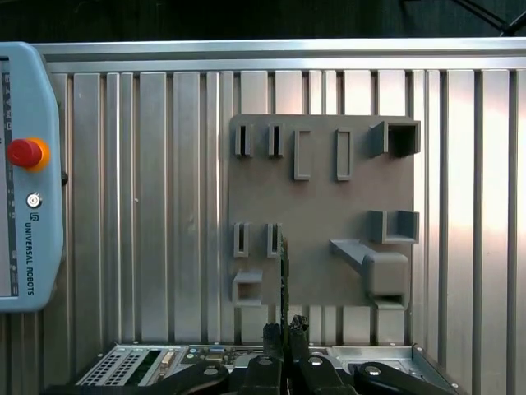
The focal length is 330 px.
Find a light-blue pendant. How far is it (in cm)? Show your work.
Location: (29, 180)
Opposite edges: (32, 46), (32, 311)
Size in the image = 311 - 46 = 265 px
Physical size ≈ 28.8 cm
Depth = focal length * physical size / size in the image = 330 * 28.8 / 265 = 35.9 cm
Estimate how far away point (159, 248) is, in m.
0.38
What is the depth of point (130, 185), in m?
0.38
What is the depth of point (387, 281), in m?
0.23
